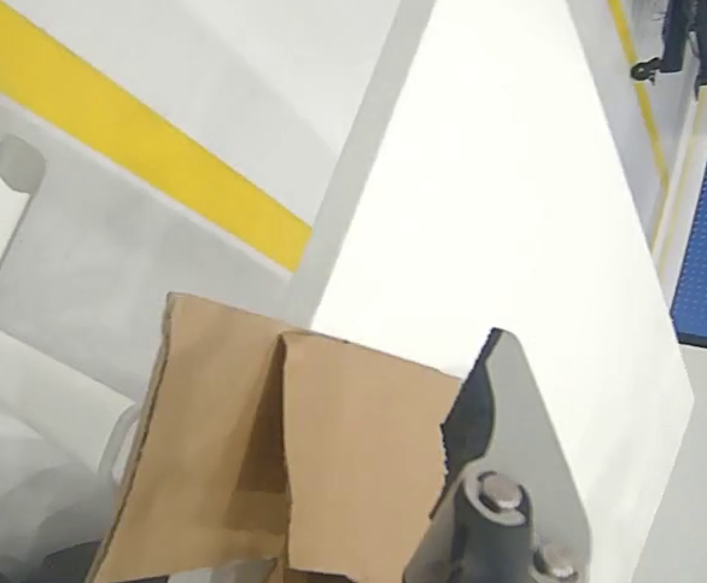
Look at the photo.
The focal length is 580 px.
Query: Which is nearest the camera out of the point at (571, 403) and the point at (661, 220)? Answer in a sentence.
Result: Weighing the point at (571, 403) against the point at (661, 220) for camera distance, the nearer is the point at (571, 403).
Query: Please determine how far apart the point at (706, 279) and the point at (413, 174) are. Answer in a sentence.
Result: The Euclidean distance from the point at (706, 279) to the point at (413, 174) measures 145.4 in.
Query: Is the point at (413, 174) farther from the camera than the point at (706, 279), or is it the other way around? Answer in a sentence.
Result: Comparing the point at (413, 174) with the point at (706, 279), the object at greater depth is the point at (706, 279).
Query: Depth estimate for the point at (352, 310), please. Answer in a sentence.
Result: Relative to the camera, the point at (352, 310) sits at a depth of 8.1 in.
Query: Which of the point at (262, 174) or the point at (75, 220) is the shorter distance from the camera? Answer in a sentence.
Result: Depth-wise, of the point at (262, 174) and the point at (75, 220), the nearer is the point at (75, 220).
